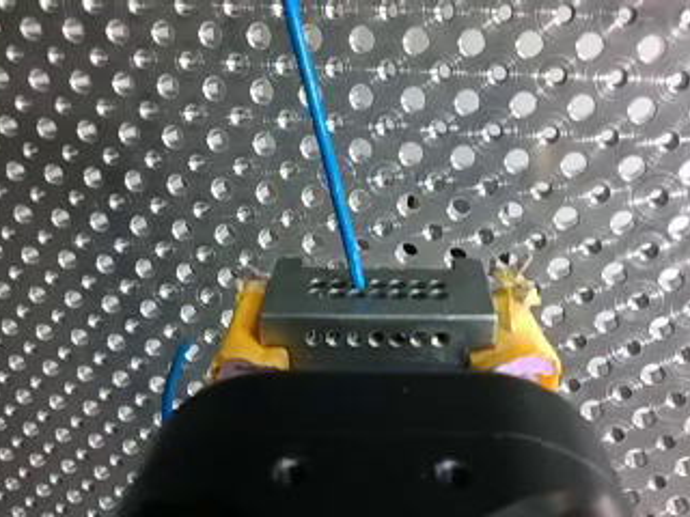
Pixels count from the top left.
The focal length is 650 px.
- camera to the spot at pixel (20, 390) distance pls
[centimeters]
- 35.1cm
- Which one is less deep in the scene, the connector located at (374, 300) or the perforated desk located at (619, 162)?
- The connector
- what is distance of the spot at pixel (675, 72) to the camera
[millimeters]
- 216mm
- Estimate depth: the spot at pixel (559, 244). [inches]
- 9.7in
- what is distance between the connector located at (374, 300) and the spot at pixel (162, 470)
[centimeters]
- 5.5cm
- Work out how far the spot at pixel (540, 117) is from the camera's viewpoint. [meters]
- 0.233m
